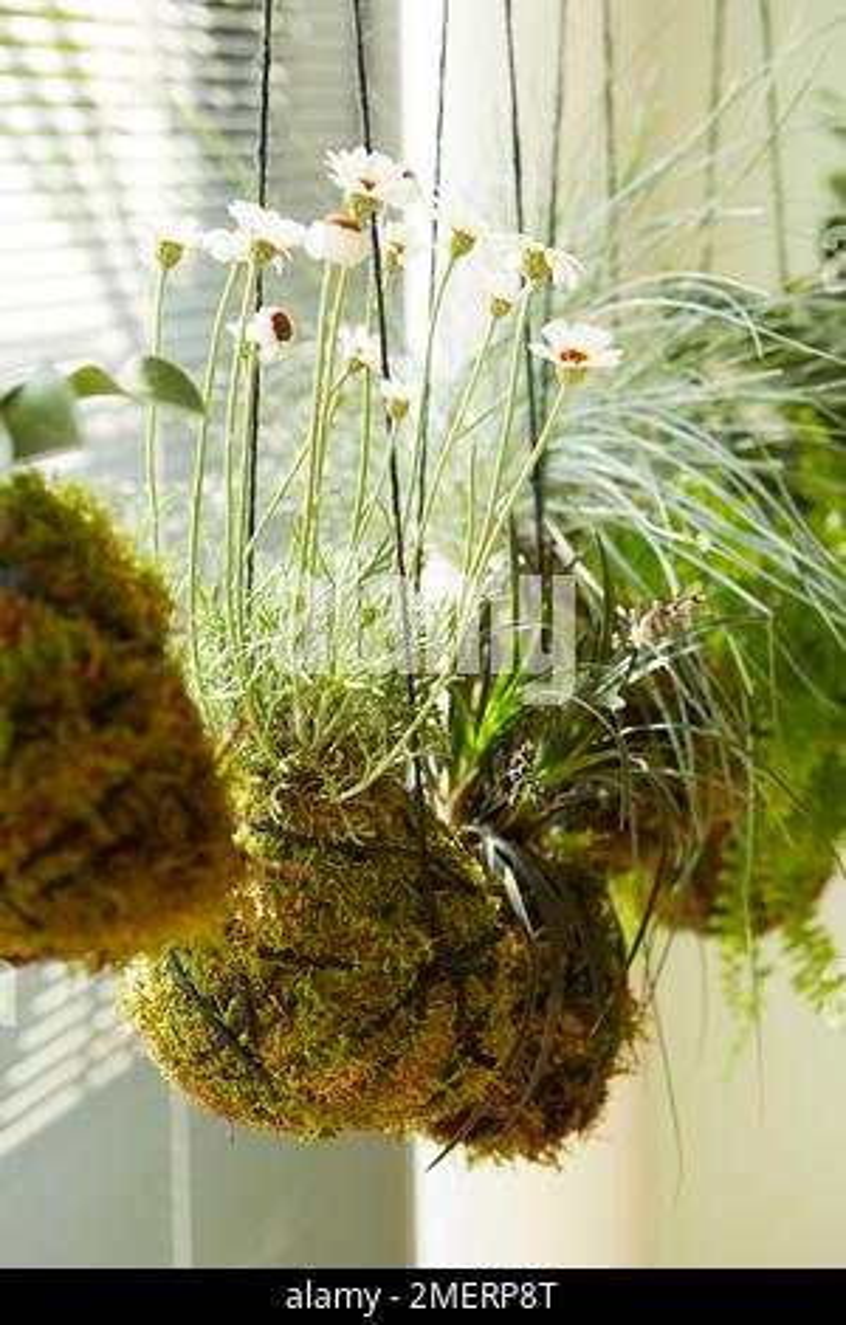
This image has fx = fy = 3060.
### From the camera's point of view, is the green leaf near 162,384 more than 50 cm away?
Yes

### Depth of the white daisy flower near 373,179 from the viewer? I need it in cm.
~105.0 cm

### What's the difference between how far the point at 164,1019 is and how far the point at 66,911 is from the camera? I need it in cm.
~19.7 cm

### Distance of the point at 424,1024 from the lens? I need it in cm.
~112.2 cm

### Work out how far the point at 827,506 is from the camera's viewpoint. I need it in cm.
~150.1 cm

